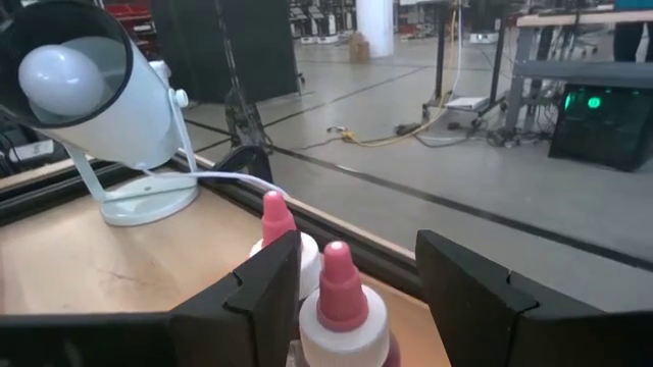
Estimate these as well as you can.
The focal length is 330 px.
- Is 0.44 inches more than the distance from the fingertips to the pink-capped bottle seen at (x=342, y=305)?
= no
